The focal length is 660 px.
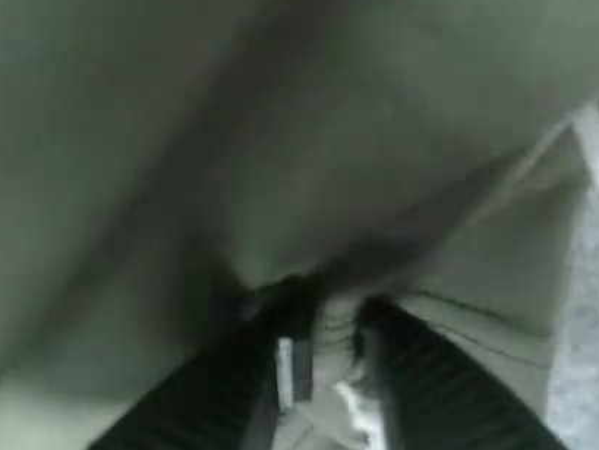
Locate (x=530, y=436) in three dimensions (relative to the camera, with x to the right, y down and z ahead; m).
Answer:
(0.032, 0.029, 0.092)

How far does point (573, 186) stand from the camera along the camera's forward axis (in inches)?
4.60

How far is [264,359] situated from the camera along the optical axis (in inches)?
4.51

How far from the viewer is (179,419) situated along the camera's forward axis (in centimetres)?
10.0

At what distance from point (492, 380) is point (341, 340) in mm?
37

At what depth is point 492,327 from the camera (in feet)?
0.428

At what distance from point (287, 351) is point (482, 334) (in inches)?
1.59

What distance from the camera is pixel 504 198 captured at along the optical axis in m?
0.120

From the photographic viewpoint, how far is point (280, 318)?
0.126 meters

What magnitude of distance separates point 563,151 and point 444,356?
4.2cm

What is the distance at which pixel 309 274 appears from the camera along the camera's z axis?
130mm

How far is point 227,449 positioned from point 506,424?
4.0 centimetres

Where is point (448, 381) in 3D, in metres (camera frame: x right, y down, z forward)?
(0.024, 0.025, 0.104)

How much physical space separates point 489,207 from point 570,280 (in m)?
0.024

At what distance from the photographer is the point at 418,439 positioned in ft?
0.309

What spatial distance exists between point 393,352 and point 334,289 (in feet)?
0.070

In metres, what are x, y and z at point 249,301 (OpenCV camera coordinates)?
(-0.010, 0.015, 0.132)

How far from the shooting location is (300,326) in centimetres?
12.4
